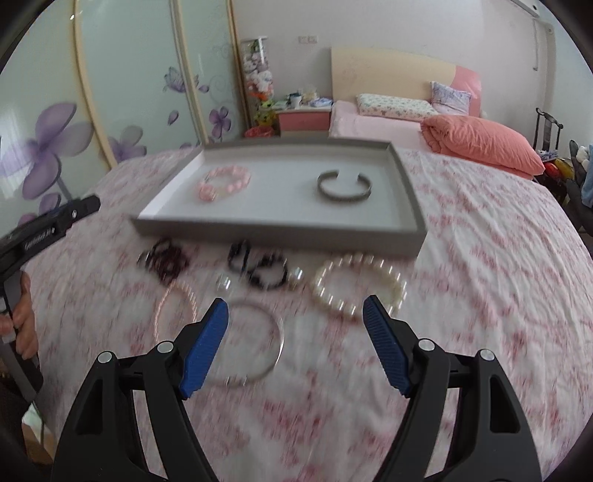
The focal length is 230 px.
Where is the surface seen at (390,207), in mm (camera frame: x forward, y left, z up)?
(244, -107, 38)

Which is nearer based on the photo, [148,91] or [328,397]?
[328,397]

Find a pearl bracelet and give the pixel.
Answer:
(358, 286)

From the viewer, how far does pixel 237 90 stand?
5.870ft

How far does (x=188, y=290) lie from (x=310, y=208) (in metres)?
0.154

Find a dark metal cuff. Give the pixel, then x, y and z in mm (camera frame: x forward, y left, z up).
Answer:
(345, 187), at (277, -61, 66)

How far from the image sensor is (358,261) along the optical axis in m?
0.193

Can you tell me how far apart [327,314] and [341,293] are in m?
0.022

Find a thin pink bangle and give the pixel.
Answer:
[176, 308]

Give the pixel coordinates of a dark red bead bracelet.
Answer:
(165, 261)

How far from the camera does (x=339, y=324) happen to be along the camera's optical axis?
0.157 meters

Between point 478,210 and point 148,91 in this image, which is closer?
point 478,210

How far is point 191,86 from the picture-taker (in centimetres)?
117.2

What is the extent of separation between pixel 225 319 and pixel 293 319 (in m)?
0.070

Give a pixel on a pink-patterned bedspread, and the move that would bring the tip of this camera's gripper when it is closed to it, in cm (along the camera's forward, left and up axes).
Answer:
[482,260], offset (4.9, -19.2, 1.6)

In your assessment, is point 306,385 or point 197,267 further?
point 197,267

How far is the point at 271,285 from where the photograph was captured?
0.606 feet

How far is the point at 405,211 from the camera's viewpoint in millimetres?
227

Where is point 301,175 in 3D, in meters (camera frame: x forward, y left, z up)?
(0.305, -0.008, 0.089)

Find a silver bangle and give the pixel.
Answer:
(256, 345)

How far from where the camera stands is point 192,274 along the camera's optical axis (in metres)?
0.201

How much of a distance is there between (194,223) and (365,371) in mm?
192

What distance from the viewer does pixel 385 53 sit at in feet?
4.525
